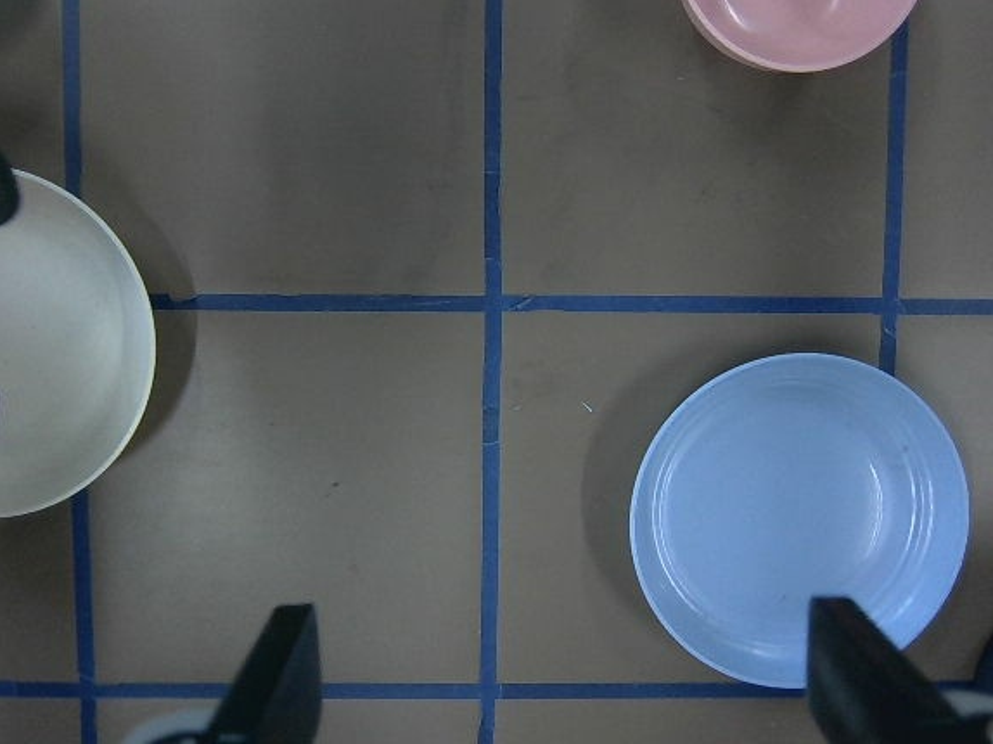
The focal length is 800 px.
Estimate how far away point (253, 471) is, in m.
0.483
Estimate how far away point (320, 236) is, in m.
0.473
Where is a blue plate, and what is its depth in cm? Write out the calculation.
Location: (803, 476)
Edge pixels: (638, 578), (957, 453)
Span in the image = sqrt((957 - 638)**2 + (578 - 453)**2) = 343 px
Actual span ~ 19.8 cm
Distance = focal length * actual span / span in the image = 800 * 19.8 / 343 = 46.2 cm
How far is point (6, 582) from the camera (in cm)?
48.5
